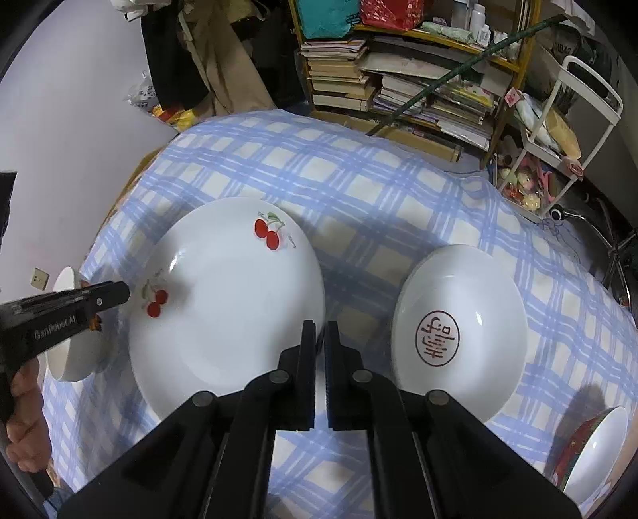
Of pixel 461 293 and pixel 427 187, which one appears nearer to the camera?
pixel 461 293

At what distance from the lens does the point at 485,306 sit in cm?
14.6

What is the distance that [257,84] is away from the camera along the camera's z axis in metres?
0.671

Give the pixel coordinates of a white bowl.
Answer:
(69,347)

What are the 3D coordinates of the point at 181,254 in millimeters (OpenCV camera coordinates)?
(-123, -10, 197)

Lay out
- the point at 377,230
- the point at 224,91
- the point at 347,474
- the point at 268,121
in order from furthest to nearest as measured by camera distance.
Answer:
the point at 224,91, the point at 268,121, the point at 377,230, the point at 347,474

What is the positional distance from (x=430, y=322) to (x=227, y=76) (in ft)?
3.128

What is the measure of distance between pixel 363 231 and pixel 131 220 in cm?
29.2

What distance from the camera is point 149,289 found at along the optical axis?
0.187 m

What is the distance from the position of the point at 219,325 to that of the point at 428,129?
87.9 cm

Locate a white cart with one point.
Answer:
(558, 151)

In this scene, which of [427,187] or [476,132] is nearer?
[427,187]

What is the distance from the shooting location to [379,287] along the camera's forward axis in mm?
176

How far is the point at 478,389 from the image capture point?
0.130 m

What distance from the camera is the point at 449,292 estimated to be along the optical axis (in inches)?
6.27

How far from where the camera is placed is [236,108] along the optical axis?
0.793 meters

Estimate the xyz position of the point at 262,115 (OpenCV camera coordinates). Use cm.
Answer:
(-8.5, -22.8, 31.7)

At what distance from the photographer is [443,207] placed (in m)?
0.197

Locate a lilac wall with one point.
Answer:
(60,119)

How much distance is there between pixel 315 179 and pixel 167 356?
0.688 feet
